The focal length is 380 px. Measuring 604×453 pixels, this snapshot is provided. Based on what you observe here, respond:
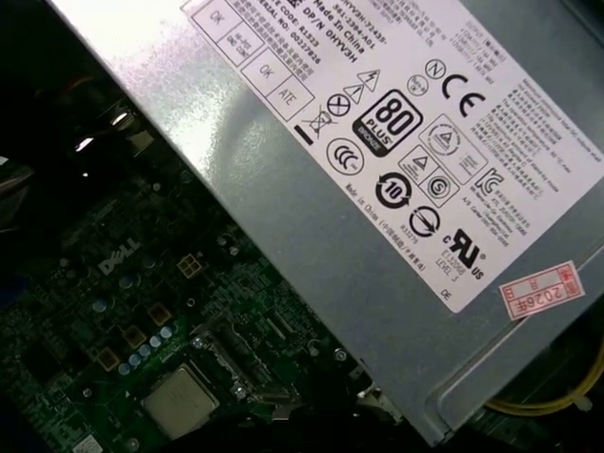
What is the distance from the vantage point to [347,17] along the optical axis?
0.074 meters

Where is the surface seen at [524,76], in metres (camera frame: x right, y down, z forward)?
(0.043, -0.029, 0.073)

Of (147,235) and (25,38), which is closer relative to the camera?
(25,38)

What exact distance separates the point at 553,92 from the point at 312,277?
0.059 metres

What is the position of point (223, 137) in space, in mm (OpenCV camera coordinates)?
(-15, -17, 72)

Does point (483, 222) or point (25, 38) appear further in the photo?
point (25, 38)

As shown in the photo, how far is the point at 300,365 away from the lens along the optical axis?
0.207m

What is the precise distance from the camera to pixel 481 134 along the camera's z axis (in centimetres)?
7.2

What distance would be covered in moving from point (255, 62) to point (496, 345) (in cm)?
7.0

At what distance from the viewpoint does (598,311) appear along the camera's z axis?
0.649ft

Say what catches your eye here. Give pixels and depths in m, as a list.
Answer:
- grey power supply (312,189): 0.072 m

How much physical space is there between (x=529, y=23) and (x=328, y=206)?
0.053 meters

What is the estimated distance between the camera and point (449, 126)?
73 millimetres

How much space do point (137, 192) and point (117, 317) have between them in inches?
2.77

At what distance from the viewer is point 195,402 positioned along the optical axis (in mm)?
199

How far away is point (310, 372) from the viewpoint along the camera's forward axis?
20.7cm

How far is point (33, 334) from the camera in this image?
206 millimetres

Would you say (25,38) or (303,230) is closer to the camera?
(303,230)
